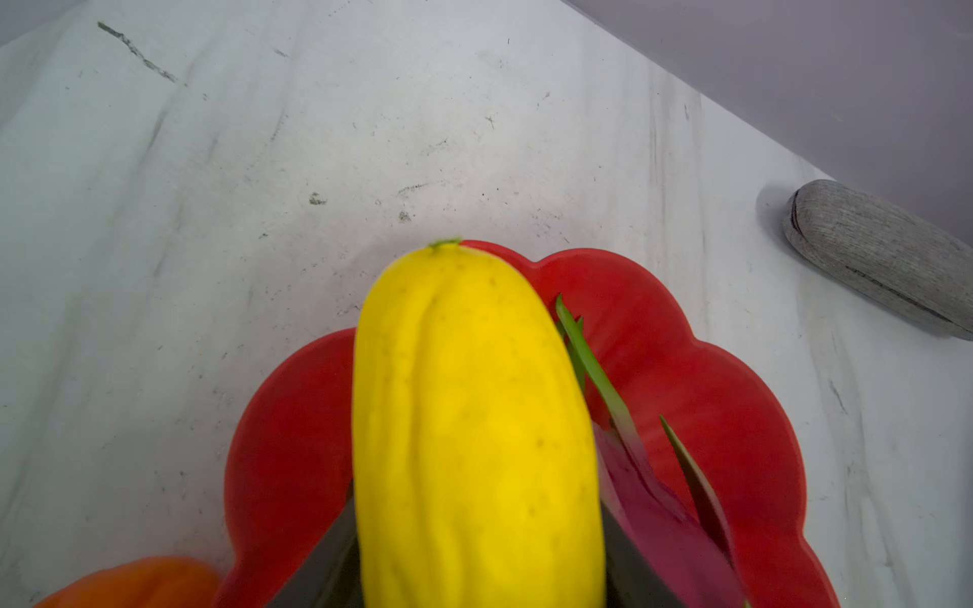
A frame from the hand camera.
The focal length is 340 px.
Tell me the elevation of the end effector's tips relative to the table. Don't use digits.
ten centimetres
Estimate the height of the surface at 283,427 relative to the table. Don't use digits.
four centimetres
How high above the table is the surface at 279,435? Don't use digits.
four centimetres
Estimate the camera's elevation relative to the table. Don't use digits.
twenty centimetres
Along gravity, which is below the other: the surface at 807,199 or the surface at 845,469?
the surface at 845,469
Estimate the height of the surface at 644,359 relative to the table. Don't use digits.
three centimetres
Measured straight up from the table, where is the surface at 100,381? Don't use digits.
zero centimetres
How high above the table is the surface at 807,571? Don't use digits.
five centimetres
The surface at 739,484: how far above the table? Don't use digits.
four centimetres
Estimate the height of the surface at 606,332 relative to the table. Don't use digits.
three centimetres
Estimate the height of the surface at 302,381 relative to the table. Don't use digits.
five centimetres
